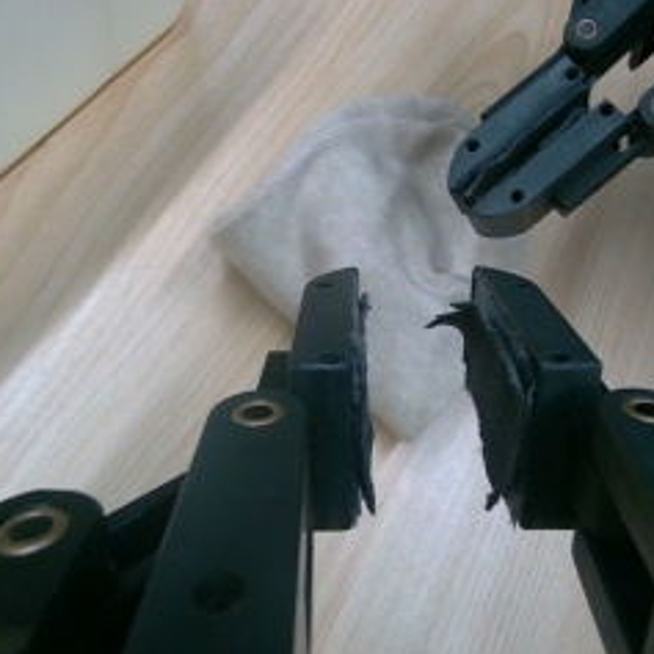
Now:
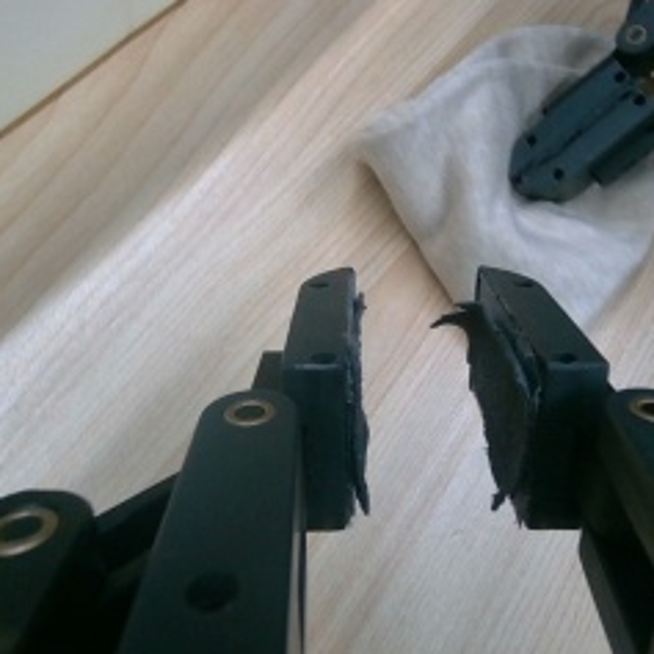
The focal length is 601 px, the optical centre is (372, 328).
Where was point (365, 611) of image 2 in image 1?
out of view
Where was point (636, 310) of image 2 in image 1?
hidden
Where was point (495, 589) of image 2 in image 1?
out of view
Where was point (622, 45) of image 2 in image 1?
moved
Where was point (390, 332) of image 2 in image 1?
hidden
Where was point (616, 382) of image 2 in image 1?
hidden
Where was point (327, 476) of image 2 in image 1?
on the gripper
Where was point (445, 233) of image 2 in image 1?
hidden
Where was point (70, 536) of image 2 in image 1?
on the gripper
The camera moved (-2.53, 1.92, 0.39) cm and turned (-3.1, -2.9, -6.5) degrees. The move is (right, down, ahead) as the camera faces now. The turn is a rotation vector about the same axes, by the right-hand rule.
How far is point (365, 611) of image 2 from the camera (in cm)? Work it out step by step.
In image 1: out of view, so can't triangulate
Depth ≈ 14.9 cm
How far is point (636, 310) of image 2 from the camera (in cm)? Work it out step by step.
In image 1: hidden, so can't triangulate
Depth ≈ 19.4 cm
